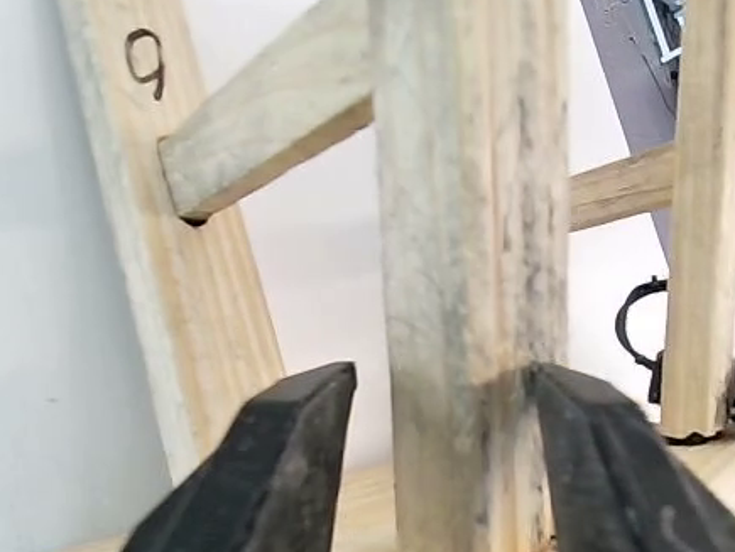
[request] What depth would a depth sensor at the camera report for the spot at pixel (x=421, y=387)? In cm, please.
[reply] 9.3 centimetres.
[request] Determine the distance from the spot at pixel (x=418, y=503) to the spot at pixel (x=421, y=387). In cm, please.
[reply] 2.3 centimetres.
[request] Please determine how far apart the spot at pixel (x=528, y=544) and the spot at pixel (x=637, y=421) are. In cm, please.
[reply] 4.2 centimetres.
[request] Find the depth of the spot at pixel (x=418, y=503). In cm, please.
[reply] 9.4 centimetres.
[request] distance camera the spot at pixel (x=528, y=544)
In cm, please.
[reply] 9.2 centimetres.
[request] From the camera, how far is the spot at pixel (x=524, y=31)? In cm, please.
[reply] 9.5 centimetres.
[request] I'd like to know the distance between the spot at pixel (x=632, y=458) and the spot at pixel (x=462, y=299). In cm, please.
[reply] 3.8 centimetres.
[request] What's farther from the viewpoint: the spot at pixel (x=637, y=421) or the spot at pixel (x=462, y=299)?
[reply] The spot at pixel (x=462, y=299).
